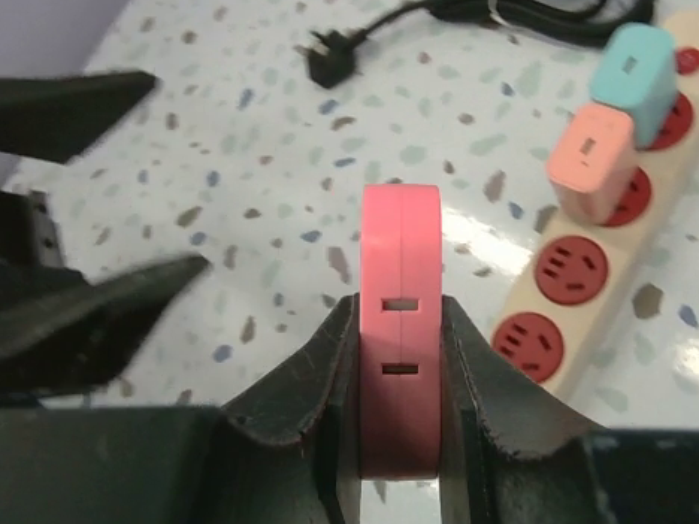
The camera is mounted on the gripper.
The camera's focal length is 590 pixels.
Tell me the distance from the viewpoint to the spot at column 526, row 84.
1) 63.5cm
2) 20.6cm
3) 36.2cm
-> 3
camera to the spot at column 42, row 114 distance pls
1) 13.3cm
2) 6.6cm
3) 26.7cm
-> 3
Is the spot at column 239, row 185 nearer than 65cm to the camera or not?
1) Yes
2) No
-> 1
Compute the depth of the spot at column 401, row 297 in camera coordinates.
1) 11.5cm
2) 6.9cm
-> 1
